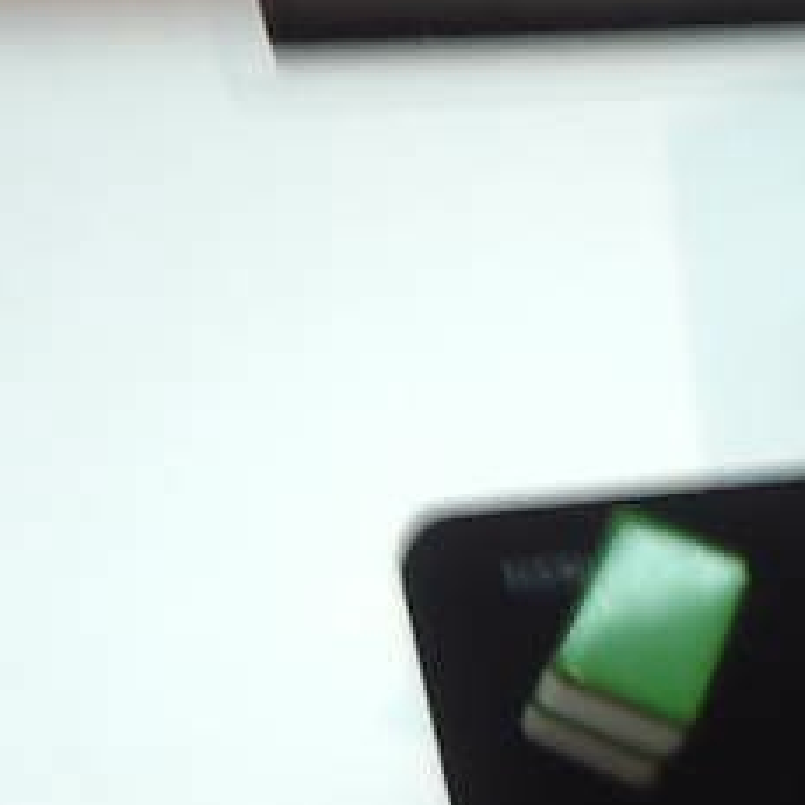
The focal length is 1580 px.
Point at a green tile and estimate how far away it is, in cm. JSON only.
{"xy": [663, 596], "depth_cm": 34.5}
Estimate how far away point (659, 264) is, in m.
0.45
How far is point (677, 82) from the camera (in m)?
0.49
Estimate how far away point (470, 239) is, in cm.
44.1
